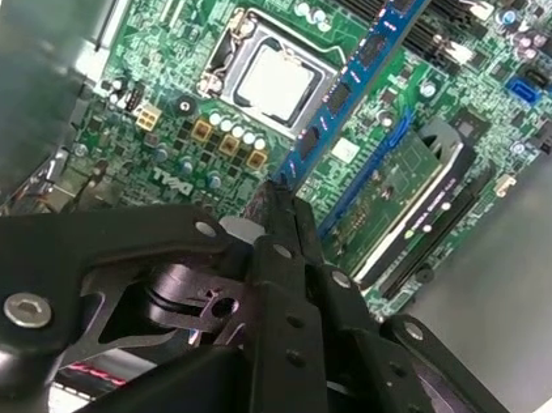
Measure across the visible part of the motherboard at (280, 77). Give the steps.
True span ≈ 25.3 cm
Edges: (118, 27), (539, 157)
Span in the image = √((539 − 118)² + (157 − 27)²) = 441 px
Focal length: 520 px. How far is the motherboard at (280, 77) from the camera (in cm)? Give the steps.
Distance = focal length × true span / span in the image = 520 × 25.3 / 441 = 29.8 cm
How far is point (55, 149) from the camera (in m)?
0.314
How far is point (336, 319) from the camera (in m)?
0.111
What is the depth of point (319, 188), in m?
0.321
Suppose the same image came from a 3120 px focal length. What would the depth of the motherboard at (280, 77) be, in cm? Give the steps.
Distance = focal length × true span / span in the image = 3120 × 25.3 / 441 = 179.0 cm
